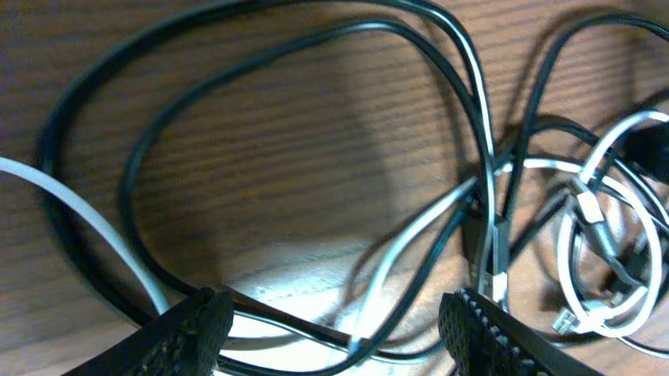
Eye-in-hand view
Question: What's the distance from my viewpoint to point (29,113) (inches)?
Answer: 3.2 inches

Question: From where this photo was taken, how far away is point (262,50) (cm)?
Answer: 9.6 centimetres

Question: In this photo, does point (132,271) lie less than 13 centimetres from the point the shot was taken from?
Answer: Yes

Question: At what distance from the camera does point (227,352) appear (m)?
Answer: 0.108 metres

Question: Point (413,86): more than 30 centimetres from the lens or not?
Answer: No

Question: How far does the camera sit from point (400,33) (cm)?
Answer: 10.6 centimetres

